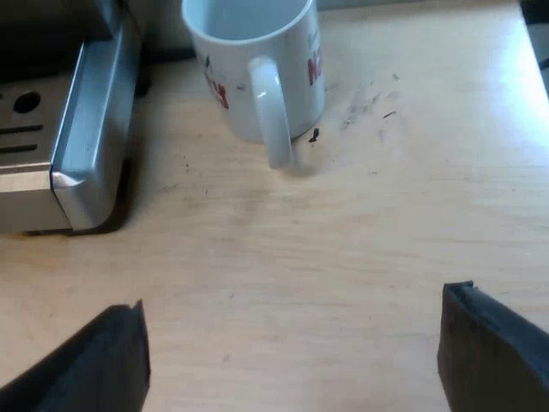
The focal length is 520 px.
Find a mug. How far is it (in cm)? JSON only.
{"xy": [257, 63], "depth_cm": 30.8}
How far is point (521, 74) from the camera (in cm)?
38.7
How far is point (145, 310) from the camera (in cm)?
32.9
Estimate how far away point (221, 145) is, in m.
0.389
